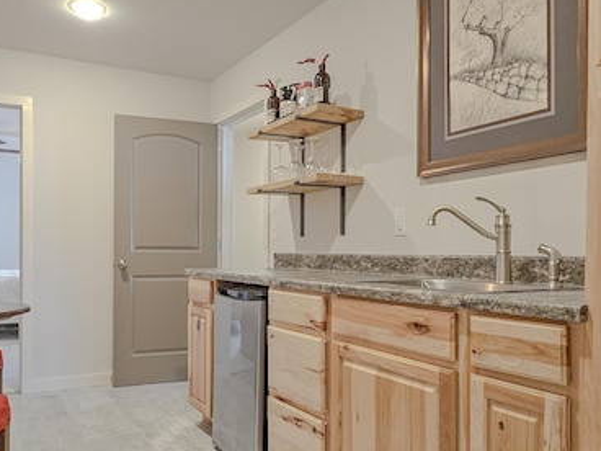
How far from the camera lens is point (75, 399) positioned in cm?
343

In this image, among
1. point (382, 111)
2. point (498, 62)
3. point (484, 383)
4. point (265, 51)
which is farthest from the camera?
point (265, 51)

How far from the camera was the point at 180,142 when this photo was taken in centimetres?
416

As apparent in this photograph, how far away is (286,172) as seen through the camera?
3.13 meters

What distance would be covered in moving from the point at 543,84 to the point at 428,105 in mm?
508

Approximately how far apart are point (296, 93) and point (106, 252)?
200 centimetres

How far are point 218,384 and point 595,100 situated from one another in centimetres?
206

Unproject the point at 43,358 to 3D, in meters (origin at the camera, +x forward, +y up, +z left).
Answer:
(3.61, -0.97, 1.89)

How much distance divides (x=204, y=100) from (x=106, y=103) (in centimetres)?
83

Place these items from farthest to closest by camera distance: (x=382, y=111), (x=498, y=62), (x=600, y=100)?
(x=382, y=111), (x=498, y=62), (x=600, y=100)

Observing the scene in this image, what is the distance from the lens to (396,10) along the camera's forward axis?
2.58 m

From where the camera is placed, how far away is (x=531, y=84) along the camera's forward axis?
196cm

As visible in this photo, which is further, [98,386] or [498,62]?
[98,386]

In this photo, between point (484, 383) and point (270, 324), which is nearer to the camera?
point (484, 383)

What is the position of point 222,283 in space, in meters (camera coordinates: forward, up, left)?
(2.65, -0.30, 0.41)

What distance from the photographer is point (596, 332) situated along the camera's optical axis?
3.63 feet

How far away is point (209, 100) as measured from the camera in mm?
4442

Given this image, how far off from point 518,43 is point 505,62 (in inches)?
3.0

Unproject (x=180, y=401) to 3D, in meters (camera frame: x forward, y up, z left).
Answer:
(3.50, -1.22, 0.84)

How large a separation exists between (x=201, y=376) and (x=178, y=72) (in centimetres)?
251

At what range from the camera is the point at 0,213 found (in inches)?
269

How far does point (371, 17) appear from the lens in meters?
2.72

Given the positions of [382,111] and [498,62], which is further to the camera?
[382,111]
